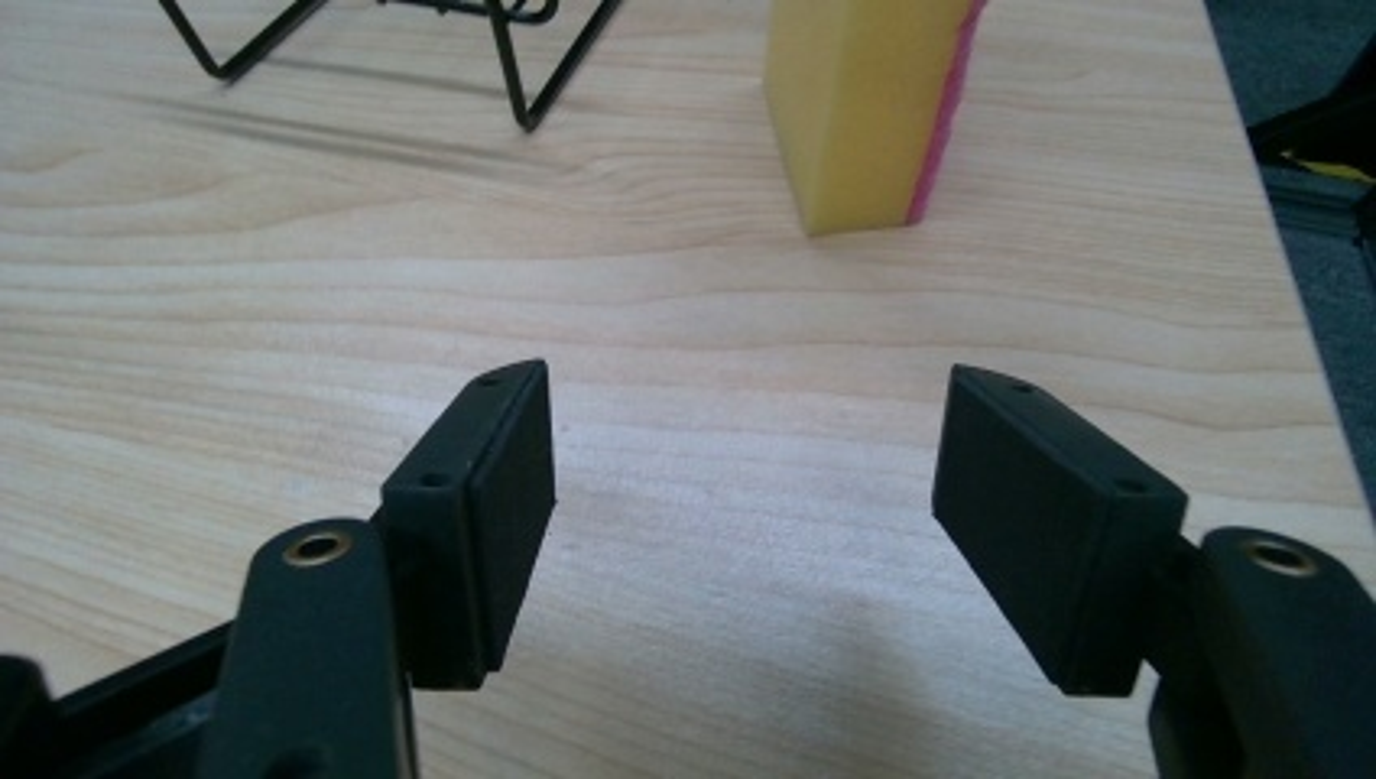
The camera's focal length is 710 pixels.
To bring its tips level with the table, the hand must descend 3.0 cm.
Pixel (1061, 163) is 0.0 cm above the table.
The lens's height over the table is 12.6 cm.
